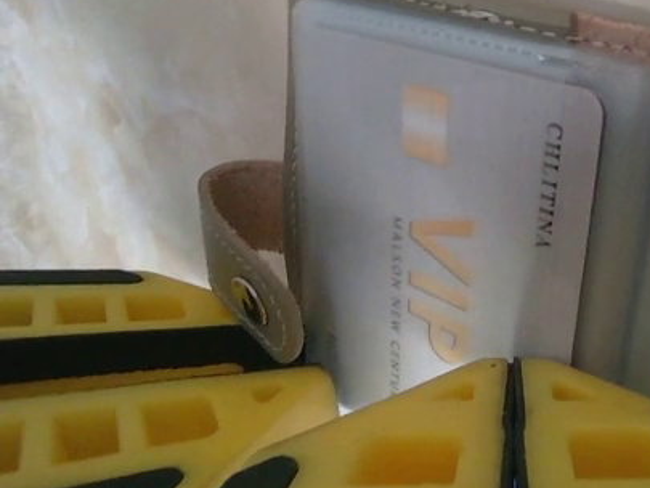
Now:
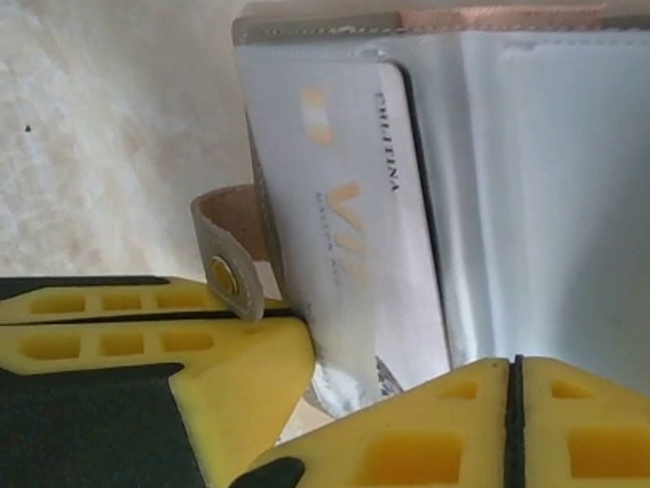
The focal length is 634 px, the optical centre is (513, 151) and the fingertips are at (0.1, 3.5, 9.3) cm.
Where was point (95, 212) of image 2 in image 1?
[56, 189]
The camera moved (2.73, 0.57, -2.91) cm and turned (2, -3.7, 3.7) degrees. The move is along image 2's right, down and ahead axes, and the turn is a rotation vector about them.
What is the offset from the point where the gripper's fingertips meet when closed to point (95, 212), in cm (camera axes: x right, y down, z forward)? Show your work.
In image 1: (56, 189)
Lens distortion: small
Corrected for the turn = (56, 189) rotated by (-2, 3.7, -3.7) degrees = (118, 236)
Shift in y = 236 - 212 = 24 px
Pixels from centre = 236 - 151 = 85 px
Depth = (focal length × move down - pixels from centre × move ahead) / shift = (634 × 0.57 - 85 × (-2.91)) / 24 = (361.38 - (-247.35)) / 24 = 608.73 / 24 = 25.4 cm
Right of the camera ≈ -17.0 cm
Down from the camera ≈ 2.5 cm
Offset = (right, down, depth) - fingertips = (-17.0, 2.5, 25.4) - (0.1, 3.5, 9.3) = (-17.1, -1.0, 16.1) cm
Between the fingers? no
